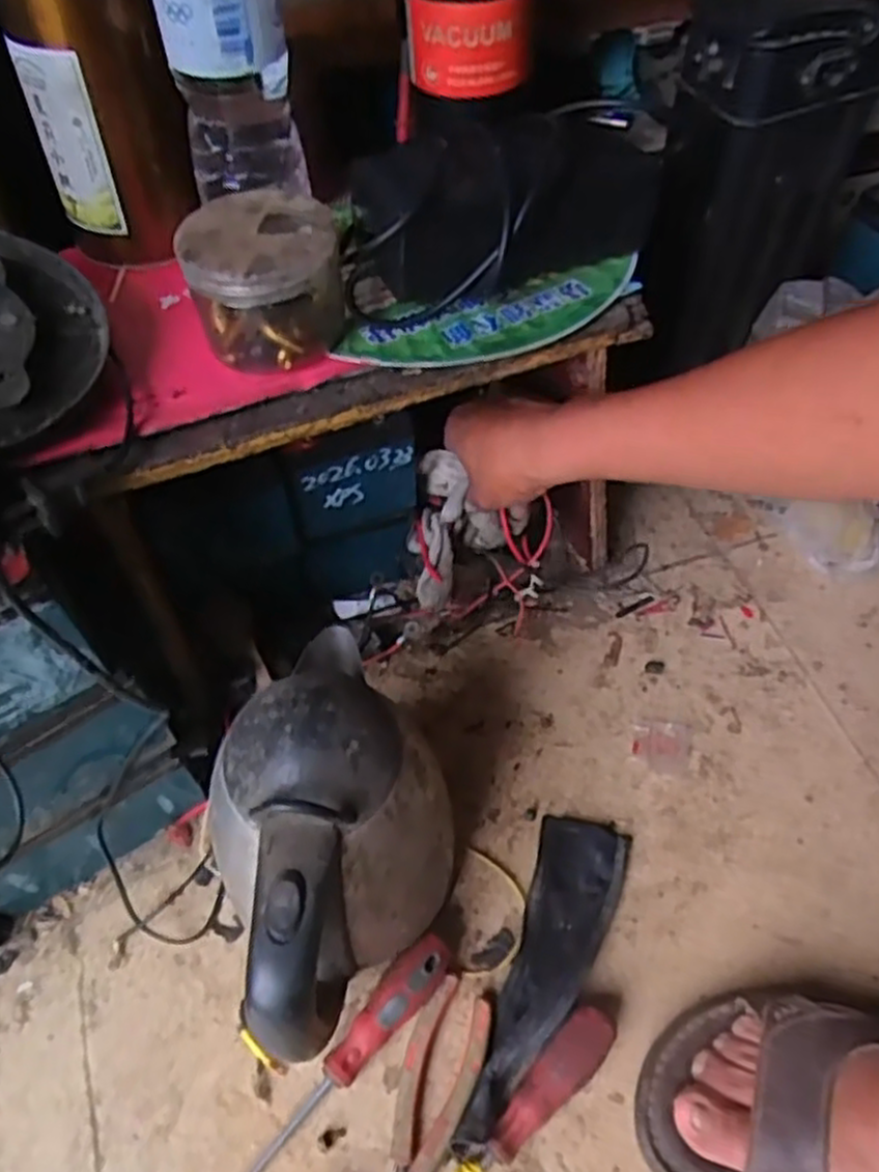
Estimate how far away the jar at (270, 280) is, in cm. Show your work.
Opposite edges: (259, 189), (259, 372)
Actual size: about 10.2 cm
Apparent size = 372 - 189 = 183 px
Focal length: about 790 px
Depth = focal length * actual size / apparent size = 790 * 10.2 / 183 = 44.0 cm
